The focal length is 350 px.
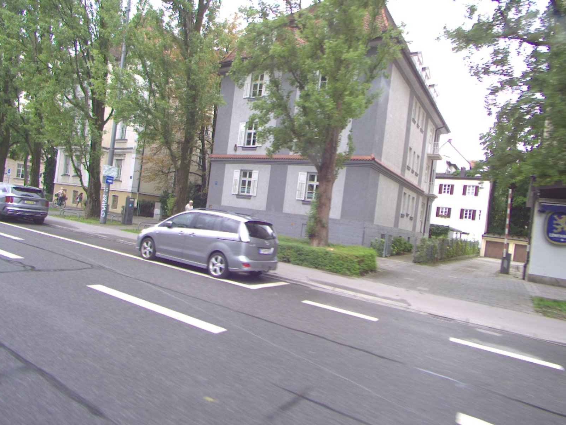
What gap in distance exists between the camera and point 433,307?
8.06 meters

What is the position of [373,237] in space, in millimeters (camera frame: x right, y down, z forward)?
(5446, 1449, 20872)

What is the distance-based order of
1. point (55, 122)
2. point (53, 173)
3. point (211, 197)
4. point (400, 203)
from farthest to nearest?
point (53, 173) > point (211, 197) > point (400, 203) > point (55, 122)

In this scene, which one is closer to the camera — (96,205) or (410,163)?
(96,205)

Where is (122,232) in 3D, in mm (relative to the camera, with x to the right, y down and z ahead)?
(-7798, 922, 17242)

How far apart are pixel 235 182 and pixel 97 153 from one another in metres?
8.82

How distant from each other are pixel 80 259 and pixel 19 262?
1495 millimetres

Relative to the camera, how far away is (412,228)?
2843cm

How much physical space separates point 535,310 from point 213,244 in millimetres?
8505

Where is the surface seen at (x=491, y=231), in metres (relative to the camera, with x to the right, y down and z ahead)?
(29.75, 2.61, 48.99)

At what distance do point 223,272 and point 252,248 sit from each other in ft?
2.98

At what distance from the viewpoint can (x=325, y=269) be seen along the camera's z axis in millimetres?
11684

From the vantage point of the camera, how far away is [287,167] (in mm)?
22919

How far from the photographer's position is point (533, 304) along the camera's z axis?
9440mm

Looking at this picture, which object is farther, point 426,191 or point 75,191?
point 75,191

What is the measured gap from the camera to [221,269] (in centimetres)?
867

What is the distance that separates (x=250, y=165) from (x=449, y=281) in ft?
52.3

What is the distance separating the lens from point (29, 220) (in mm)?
18269

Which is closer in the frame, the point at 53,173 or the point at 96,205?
the point at 96,205

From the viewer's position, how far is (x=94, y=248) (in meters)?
11.1

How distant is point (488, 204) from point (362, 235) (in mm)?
35891

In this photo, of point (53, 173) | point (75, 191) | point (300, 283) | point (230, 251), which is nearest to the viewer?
point (230, 251)

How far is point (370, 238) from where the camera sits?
20.5 m
